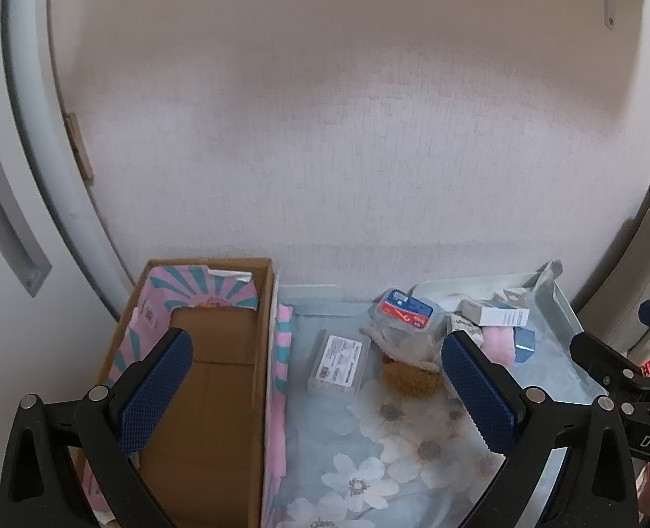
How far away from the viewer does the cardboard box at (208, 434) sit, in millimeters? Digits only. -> 308
